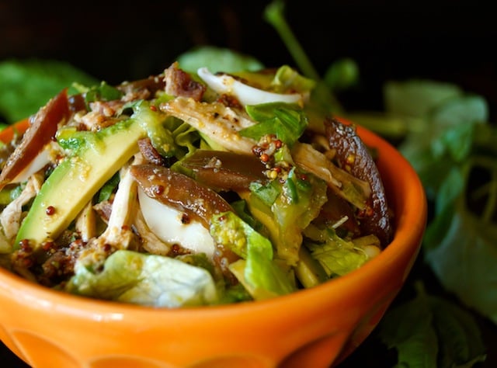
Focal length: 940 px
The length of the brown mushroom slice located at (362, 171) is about 5 centimeters.
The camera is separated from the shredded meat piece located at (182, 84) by 37 centimeters.
